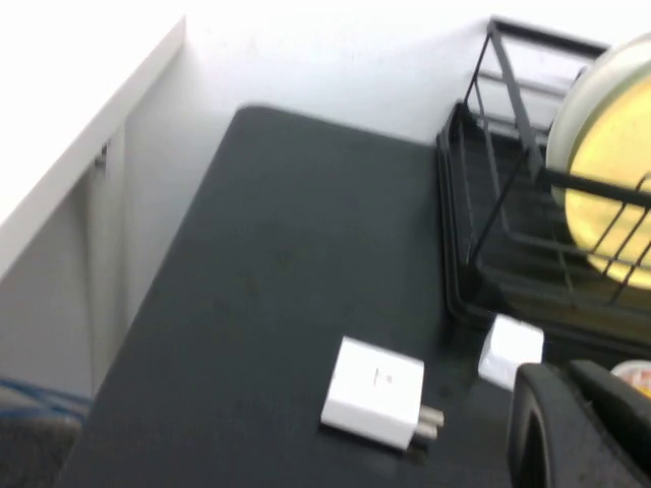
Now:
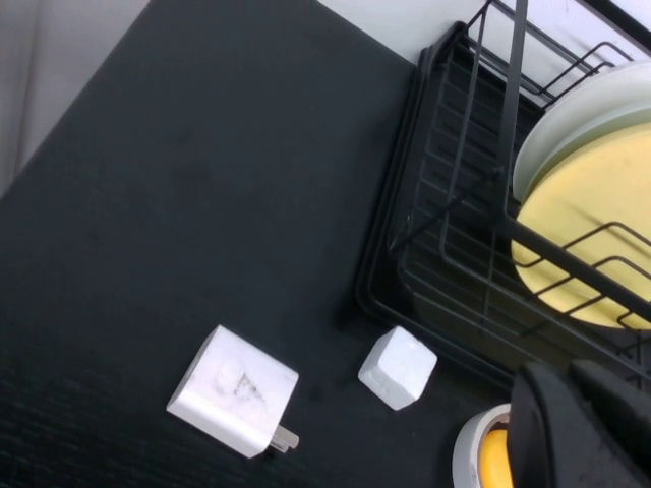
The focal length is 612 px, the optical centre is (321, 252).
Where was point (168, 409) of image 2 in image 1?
[322, 417]
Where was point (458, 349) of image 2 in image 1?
[560, 330]
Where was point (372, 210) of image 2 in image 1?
[440, 250]
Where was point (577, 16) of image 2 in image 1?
[553, 62]
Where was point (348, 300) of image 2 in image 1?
[445, 316]
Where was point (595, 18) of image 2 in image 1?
[569, 58]
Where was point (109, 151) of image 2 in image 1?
[215, 251]
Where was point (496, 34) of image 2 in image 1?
[493, 100]
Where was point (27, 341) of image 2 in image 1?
[195, 387]
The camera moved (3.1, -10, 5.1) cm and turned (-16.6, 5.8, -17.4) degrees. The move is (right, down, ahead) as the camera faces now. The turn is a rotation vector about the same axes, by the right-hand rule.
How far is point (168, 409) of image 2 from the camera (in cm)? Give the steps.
In image 1: (322, 417)
Lens distortion: small
Corrected for the turn = (322, 417) rotated by (16.6, -5.8, 17.4) degrees = (240, 223)
Parallax in y = 223 - 409 = -186 px
Pixels from centre = 223 - 252 = -29 px
Depth = (focal length · move down - pixels from centre · move ahead) / parallax = (612 · (-10) - (-29) · 5.1) / (-186) = (-6120 - (-147.9)) / (-186) = -5972.1 / (-186) = 32.1 cm
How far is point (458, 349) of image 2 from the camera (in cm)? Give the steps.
In image 1: (560, 330)
Lens distortion: small
Corrected for the turn = (560, 330) rotated by (16.6, -5.8, 17.4) degrees = (483, 211)
Parallax in y = 211 - 349 = -138 px
Pixels from centre = 211 - 252 = -41 px
Depth = (focal length · move down - pixels from centre · move ahead) / parallax = (612 · (-10) - (-41) · 5.1) / (-138) = (-6120 - (-209.1)) / (-138) = -5910.9 / (-138) = 42.8 cm
